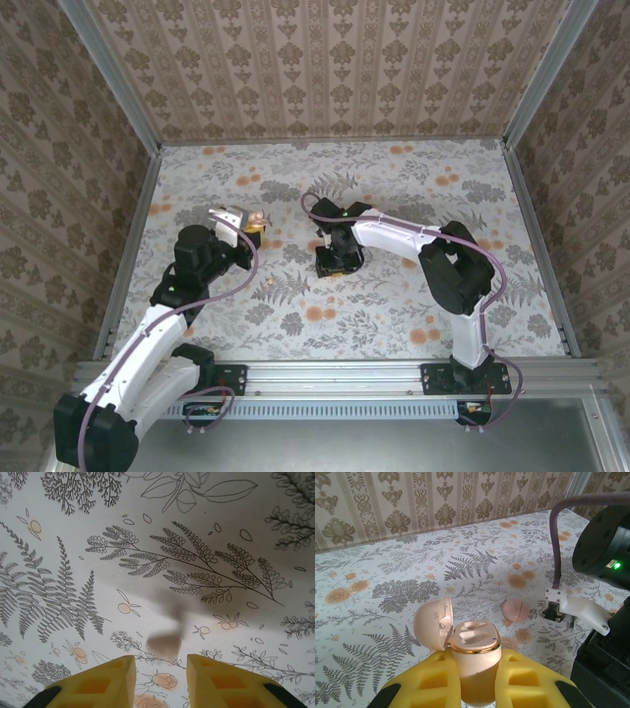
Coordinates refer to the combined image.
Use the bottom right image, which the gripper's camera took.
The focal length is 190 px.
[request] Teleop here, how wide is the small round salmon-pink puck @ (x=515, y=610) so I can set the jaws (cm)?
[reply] 5.2 cm.
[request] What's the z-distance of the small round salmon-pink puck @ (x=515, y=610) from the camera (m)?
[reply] 0.354 m.
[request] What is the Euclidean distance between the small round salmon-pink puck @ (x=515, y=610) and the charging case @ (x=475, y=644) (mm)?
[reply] 287 mm.
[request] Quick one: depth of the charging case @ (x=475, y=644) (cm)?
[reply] 7.8 cm.
